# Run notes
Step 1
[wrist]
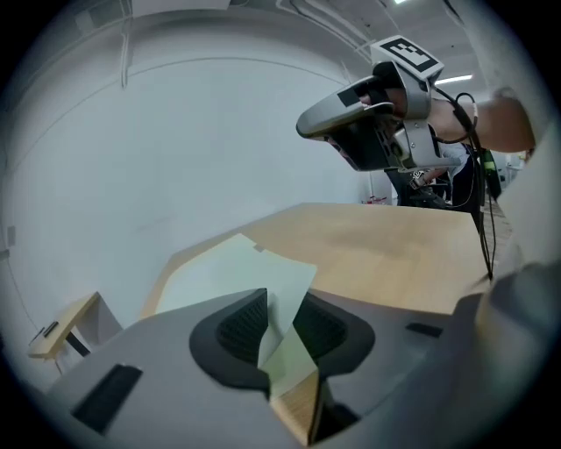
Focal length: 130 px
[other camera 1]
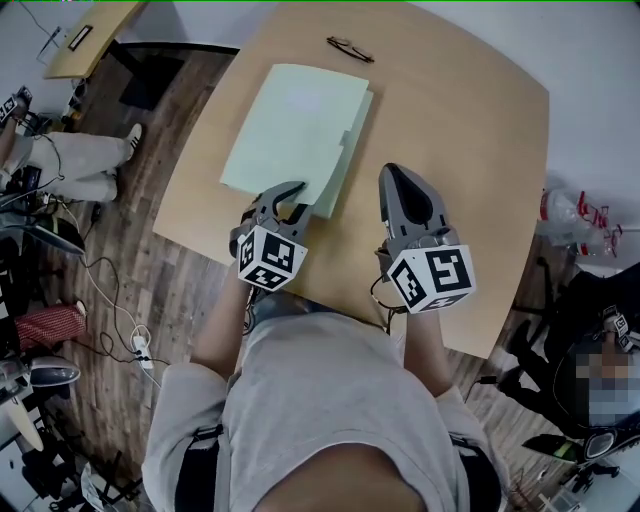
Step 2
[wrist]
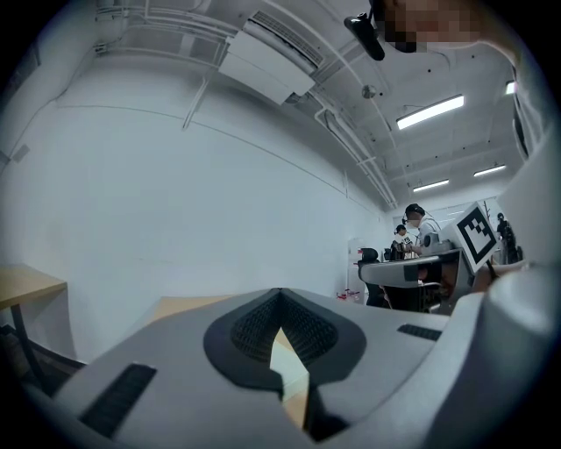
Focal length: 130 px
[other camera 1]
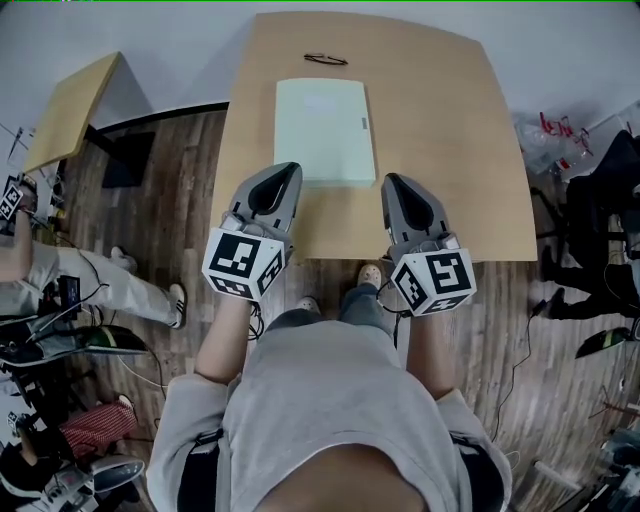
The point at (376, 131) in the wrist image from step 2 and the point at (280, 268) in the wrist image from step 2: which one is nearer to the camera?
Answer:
point at (280, 268) in the wrist image from step 2
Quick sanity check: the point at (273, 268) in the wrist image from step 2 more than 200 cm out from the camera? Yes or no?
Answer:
No.
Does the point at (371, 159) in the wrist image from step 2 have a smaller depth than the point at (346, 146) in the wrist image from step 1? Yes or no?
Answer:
No.
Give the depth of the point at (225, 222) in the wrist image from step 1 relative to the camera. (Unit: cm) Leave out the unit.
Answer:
84.4
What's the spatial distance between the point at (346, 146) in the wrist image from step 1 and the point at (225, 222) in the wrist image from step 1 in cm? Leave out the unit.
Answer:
83.9
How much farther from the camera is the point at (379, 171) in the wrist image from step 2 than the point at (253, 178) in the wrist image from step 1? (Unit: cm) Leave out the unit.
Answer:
160.1
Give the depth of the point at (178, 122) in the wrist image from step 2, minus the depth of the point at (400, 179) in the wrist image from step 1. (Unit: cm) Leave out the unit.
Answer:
-24.6
